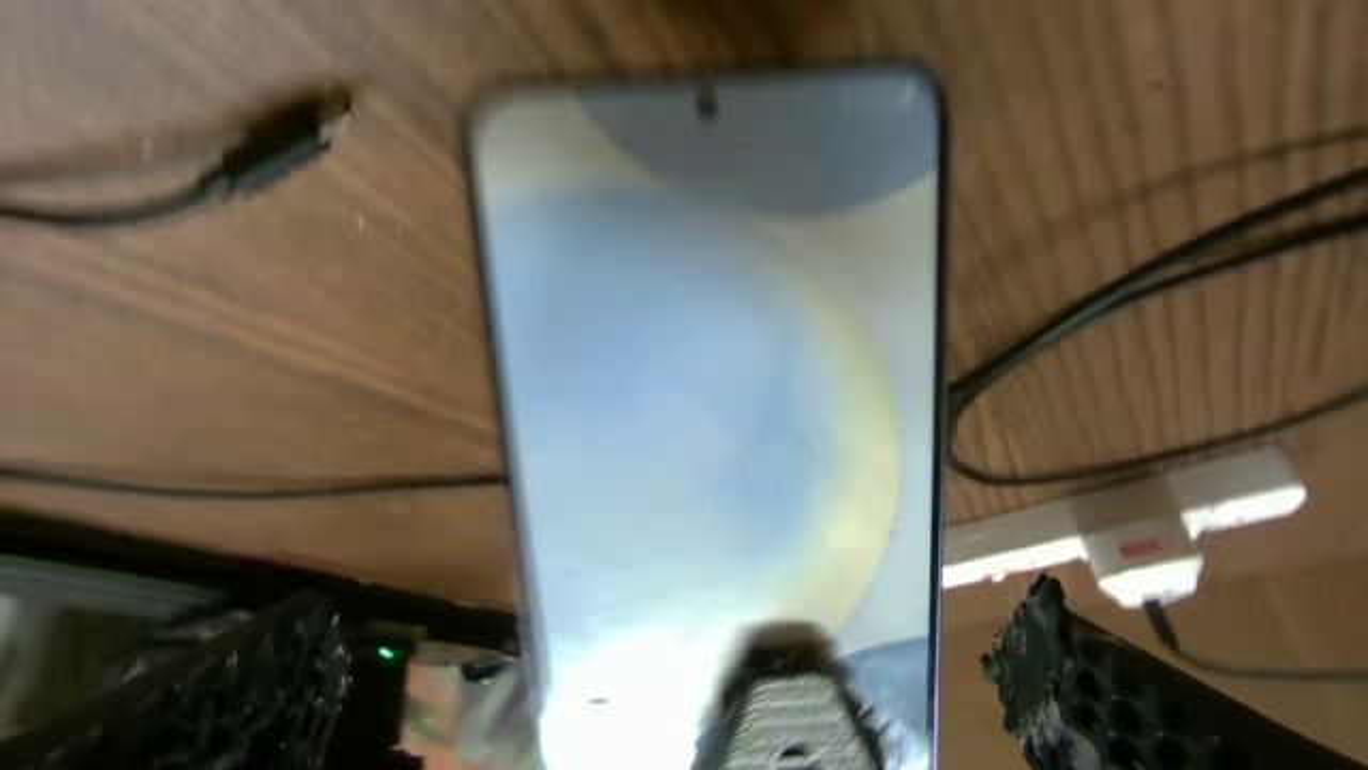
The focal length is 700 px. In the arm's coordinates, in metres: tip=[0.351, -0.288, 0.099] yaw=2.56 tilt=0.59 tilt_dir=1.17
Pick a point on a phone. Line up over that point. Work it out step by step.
Phone: pixel (710, 212)
Where the gripper would land: (659, 432)
Gap right in the image ≈ 0.010 m
Gap up in the image ≈ 0.022 m
Image right, in the arm's axes = (cos(yaw), sin(yaw)) = (cos(2.56), sin(2.56)) = (-0.836, 0.549)
Image up, in the arm's axes = (-sin(yaw), cos(yaw)) = (-0.549, -0.836)
Move = gap right × image right + gap up × image up = 0.010 × (-0.836, 0.549) + 0.022 × (-0.549, -0.836) = (-0.020, -0.013) m
New position = tip + move = (0.351, -0.288) + (-0.020, -0.013) = (0.331, -0.301) m
Length of the move = √((-0.020)² + (-0.013)²) = 0.024 m
Lined up before moving (within 0.02 m)? 0.024 ≥ 0.02, so no
